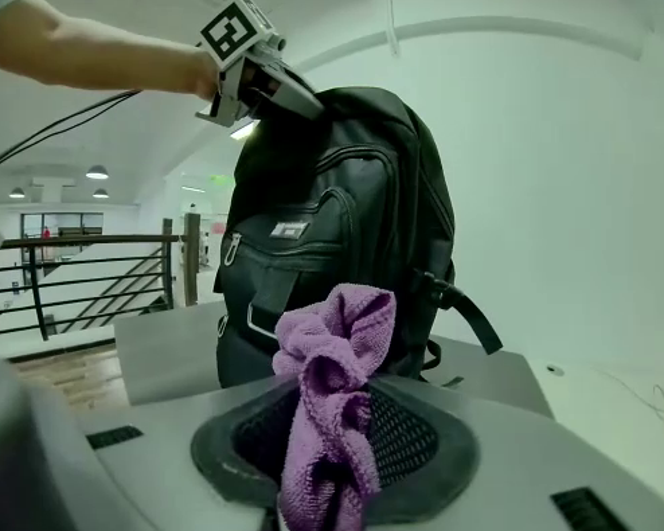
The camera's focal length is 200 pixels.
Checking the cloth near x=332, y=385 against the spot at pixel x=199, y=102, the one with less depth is the cloth near x=332, y=385.
